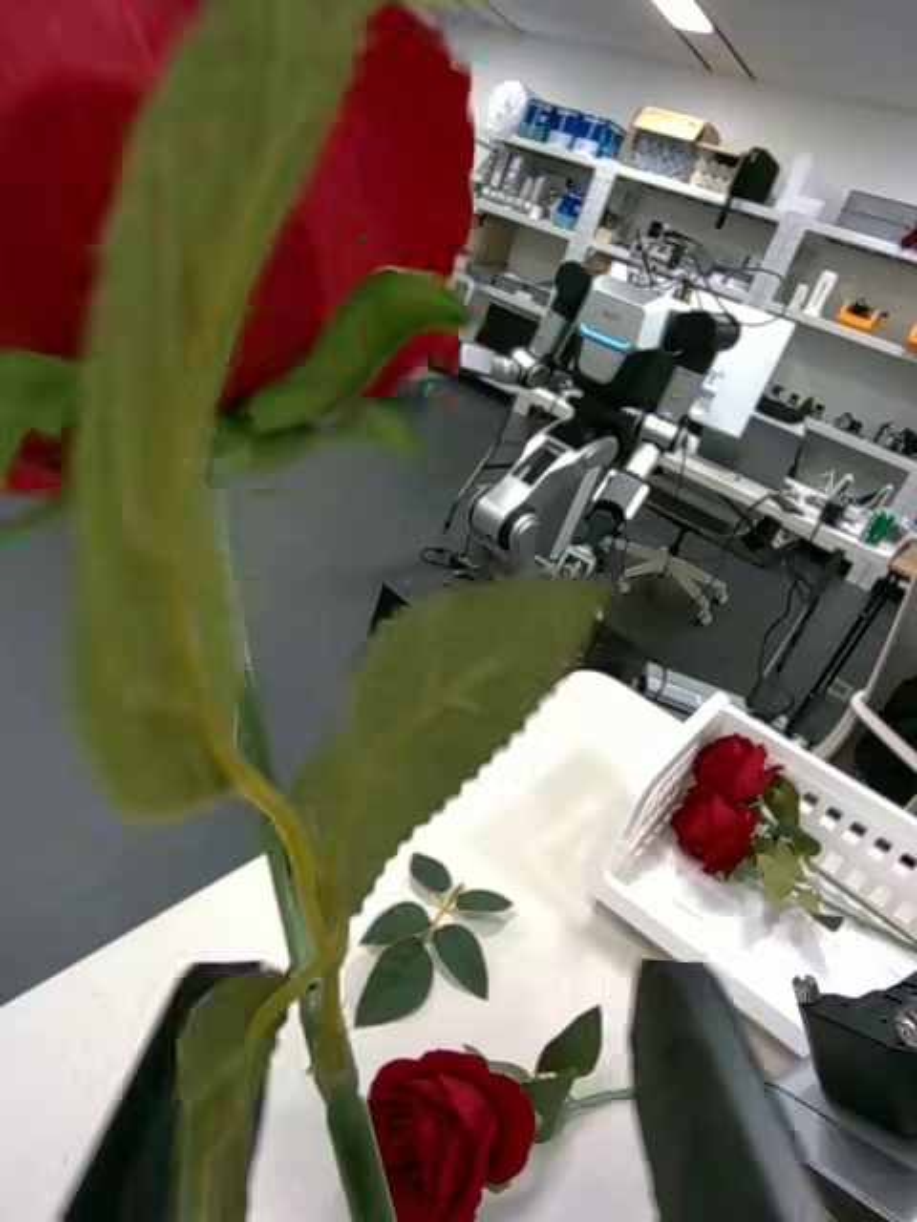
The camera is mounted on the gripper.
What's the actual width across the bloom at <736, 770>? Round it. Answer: around 0.07 m
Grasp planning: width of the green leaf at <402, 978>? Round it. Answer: around 0.04 m
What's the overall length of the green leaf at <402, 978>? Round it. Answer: around 0.06 m
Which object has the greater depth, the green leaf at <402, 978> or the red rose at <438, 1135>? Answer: the green leaf
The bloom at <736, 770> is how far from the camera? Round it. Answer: around 0.72 m
